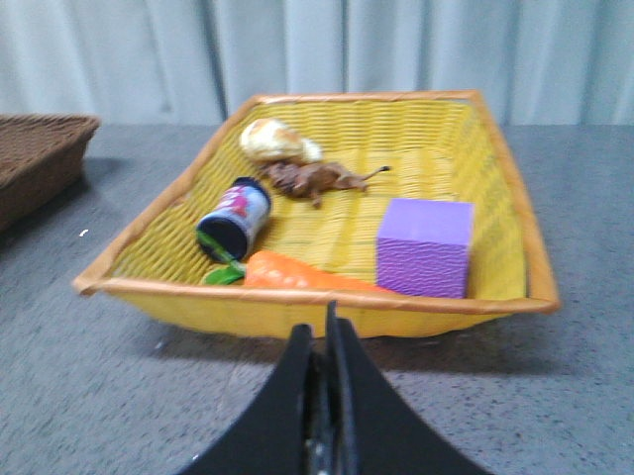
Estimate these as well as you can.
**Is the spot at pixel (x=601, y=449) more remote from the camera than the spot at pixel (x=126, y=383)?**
Nope.

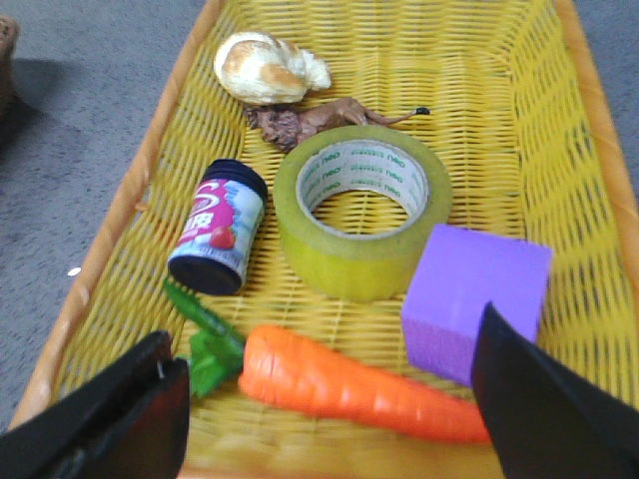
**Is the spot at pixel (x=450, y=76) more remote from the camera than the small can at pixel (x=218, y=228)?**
Yep.

